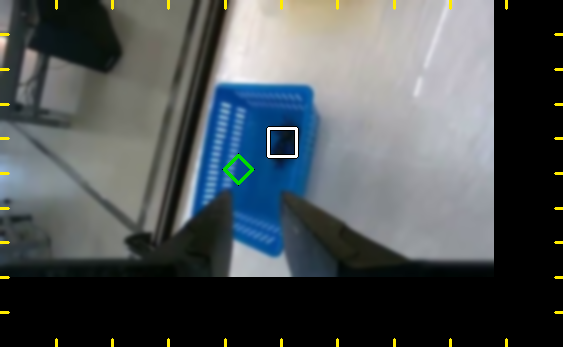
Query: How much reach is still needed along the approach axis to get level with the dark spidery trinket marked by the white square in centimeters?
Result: 19.0 centimetres
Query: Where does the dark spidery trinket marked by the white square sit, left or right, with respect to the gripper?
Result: right
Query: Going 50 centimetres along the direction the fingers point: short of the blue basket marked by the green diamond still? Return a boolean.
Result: false
